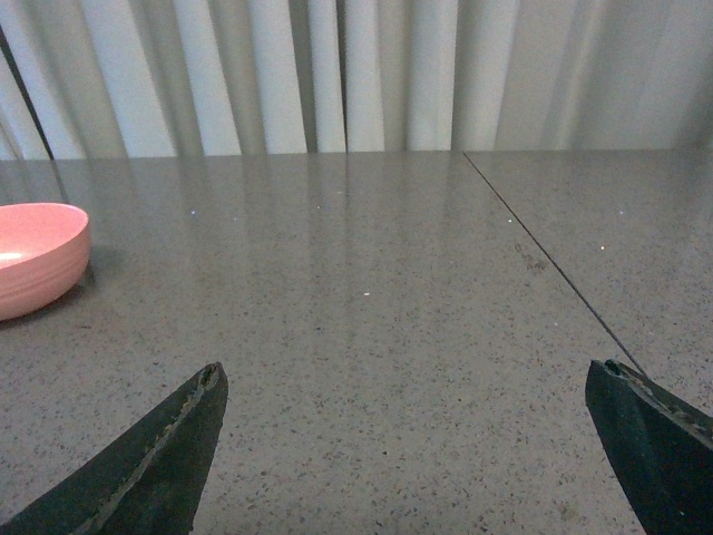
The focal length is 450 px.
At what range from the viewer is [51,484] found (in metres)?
0.210

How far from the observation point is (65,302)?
0.341m

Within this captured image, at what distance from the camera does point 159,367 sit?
10.99 inches

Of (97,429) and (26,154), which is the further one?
(26,154)

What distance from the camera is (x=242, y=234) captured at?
1.474 ft

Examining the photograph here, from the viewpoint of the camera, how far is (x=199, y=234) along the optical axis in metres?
0.451

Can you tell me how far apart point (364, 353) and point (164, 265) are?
214 millimetres

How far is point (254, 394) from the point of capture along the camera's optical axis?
259 mm

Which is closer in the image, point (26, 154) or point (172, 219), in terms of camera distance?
point (172, 219)

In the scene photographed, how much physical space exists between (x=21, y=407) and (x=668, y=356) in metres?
0.397

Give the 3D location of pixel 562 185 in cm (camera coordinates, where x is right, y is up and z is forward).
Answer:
(26.4, 11.3, 56.9)

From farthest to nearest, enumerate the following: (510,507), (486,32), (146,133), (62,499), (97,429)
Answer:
(146,133), (486,32), (97,429), (510,507), (62,499)

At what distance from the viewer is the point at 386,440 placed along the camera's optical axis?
0.755 ft

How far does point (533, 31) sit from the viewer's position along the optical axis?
649 millimetres

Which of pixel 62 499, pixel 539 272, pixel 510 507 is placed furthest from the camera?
pixel 539 272

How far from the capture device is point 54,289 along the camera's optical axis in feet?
1.033

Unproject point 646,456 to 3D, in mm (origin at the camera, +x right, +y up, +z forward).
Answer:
(54, -34, 81)

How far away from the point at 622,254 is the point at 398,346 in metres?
0.252

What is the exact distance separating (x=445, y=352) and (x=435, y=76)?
1.685 feet

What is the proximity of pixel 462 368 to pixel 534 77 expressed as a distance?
58.9 cm

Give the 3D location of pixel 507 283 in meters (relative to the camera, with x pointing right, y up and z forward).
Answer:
(0.123, -0.009, 0.362)

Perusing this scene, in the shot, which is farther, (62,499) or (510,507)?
(510,507)

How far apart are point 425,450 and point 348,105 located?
583 mm
